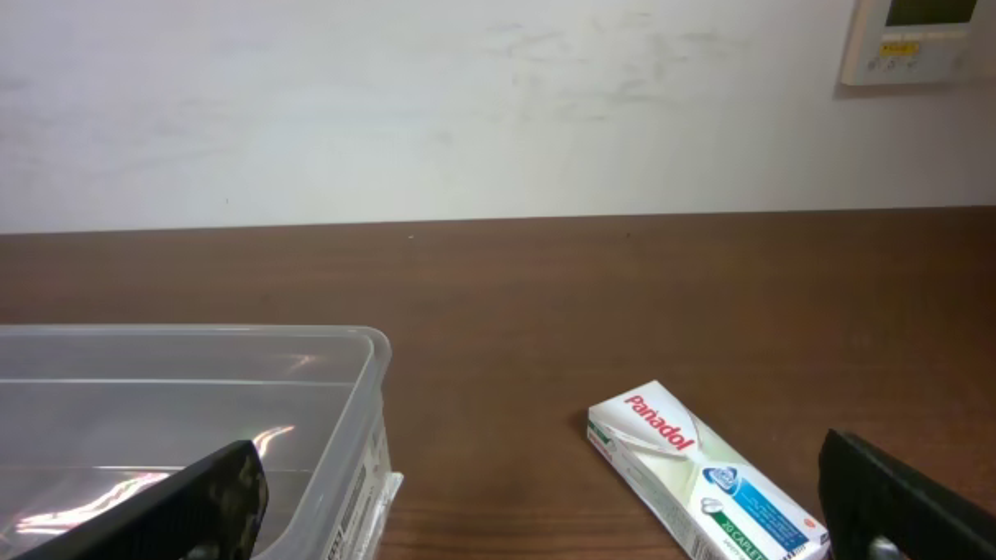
Query: If you ran np.fliplr on the photo, which side would the white Panadol box at (739, 524) appear on, right or left?
Result: left
Query: If the camera were level and pointing due south, would the white Panadol box at (739, 524) be toward the east or west?
Result: west
